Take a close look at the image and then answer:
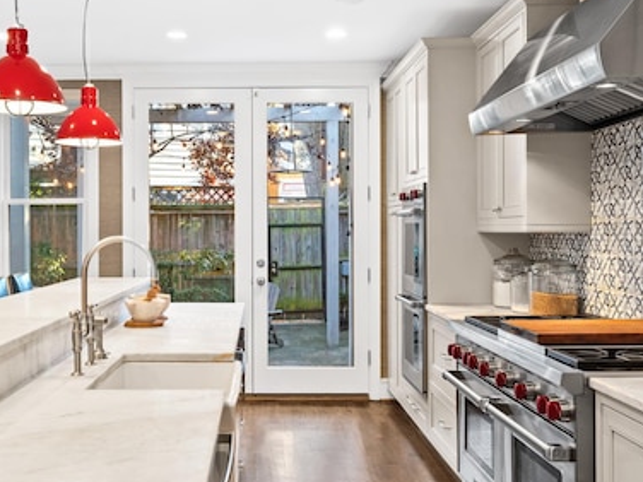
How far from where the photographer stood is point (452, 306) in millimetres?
4535

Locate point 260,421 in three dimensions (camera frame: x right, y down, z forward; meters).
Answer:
(-0.41, 1.22, 5.33)

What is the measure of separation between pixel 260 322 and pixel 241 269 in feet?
1.41

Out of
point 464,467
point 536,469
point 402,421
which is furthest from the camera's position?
point 402,421

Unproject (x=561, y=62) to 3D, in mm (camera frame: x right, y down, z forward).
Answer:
(817, -612, 2764)

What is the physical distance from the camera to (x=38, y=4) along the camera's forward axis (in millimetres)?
4276

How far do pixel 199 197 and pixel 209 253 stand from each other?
1.45 feet

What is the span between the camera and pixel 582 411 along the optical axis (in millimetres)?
2393

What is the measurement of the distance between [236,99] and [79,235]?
5.30 ft

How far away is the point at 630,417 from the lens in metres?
2.17

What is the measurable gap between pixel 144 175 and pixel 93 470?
4.85 m

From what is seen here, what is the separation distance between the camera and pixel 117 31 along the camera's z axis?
4910mm

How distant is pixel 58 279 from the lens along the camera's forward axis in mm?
6127

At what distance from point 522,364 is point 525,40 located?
172 cm

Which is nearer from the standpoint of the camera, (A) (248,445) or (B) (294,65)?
(A) (248,445)

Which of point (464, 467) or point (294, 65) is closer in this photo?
point (464, 467)

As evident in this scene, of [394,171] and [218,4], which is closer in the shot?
[218,4]

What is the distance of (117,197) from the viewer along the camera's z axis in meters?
5.96

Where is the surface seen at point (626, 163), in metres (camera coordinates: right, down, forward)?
(1.30, -0.33, 3.48)

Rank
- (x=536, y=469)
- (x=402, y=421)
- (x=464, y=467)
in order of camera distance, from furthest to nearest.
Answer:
1. (x=402, y=421)
2. (x=464, y=467)
3. (x=536, y=469)

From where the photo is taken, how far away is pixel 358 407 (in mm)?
5853

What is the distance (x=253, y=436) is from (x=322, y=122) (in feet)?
8.02

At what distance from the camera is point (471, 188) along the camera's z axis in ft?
15.5
